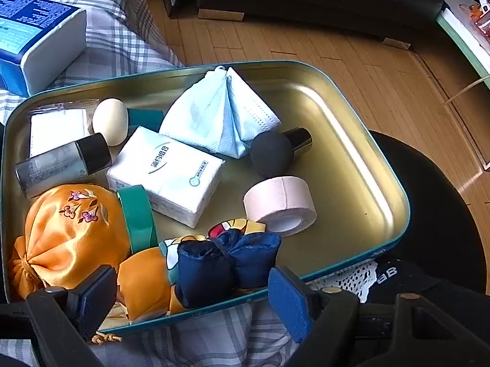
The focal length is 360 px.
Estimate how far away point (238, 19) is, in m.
1.109
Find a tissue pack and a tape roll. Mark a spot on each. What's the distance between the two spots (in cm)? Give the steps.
Tissue pack: pixel (13, 41), depth ≈ 27.6 cm
Tape roll: pixel (281, 203), depth ≈ 22.7 cm
Offset in the image plane ≈ 26.1 cm
Depth offset = 27.6 - 22.7 = 4.9 cm
Total distance = √(offset in the image plane² + depth offset²) = √(26.1² + 4.9²) = 26.6 cm
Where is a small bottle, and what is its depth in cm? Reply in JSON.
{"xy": [85, 156], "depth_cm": 24.0}
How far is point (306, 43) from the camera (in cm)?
112.4
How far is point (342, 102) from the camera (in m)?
0.313
